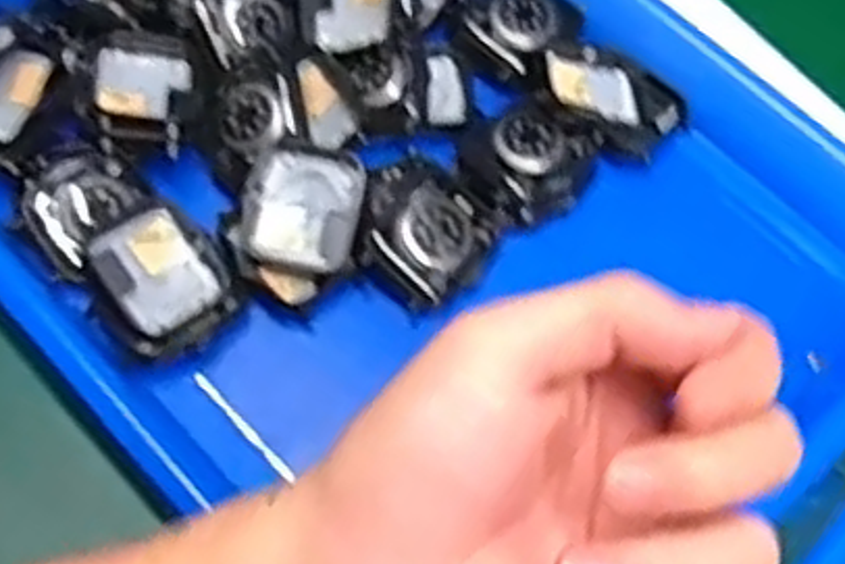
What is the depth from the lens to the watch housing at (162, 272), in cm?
40.4
